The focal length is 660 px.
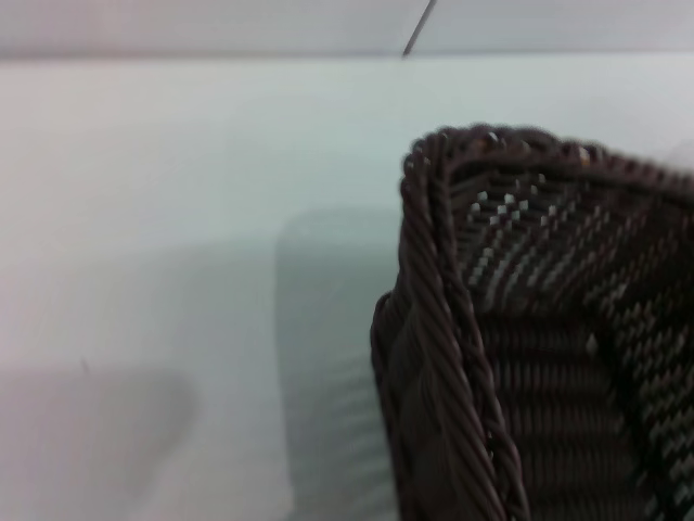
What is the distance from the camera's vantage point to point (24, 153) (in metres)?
0.36

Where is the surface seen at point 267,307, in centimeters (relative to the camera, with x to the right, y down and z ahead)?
(-3.9, 2.4, 35.8)

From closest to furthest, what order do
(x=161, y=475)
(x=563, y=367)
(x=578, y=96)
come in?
(x=161, y=475) → (x=563, y=367) → (x=578, y=96)

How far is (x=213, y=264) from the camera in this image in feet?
1.18

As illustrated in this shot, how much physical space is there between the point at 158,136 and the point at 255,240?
8.6cm

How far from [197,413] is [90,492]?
0.06 m

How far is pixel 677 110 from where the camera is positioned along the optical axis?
0.54 m

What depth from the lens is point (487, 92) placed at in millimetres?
473

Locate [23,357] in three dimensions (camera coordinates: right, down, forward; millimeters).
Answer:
(-145, 43, 307)

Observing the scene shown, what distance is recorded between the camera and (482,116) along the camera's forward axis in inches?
18.18

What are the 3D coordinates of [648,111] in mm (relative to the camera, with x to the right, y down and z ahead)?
(242, -119, 523)

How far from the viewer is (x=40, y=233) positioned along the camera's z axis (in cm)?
33.7

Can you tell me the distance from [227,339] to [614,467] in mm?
221

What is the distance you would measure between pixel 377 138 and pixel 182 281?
0.17m

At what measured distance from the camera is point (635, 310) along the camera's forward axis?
0.39 meters

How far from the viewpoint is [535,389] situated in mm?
370

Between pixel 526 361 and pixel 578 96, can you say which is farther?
pixel 578 96

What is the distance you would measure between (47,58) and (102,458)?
0.771 ft

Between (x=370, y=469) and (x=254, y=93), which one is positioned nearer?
(x=370, y=469)

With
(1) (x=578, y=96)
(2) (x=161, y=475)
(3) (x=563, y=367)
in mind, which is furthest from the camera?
(1) (x=578, y=96)

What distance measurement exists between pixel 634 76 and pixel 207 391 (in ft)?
1.42

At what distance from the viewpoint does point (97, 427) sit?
303 mm
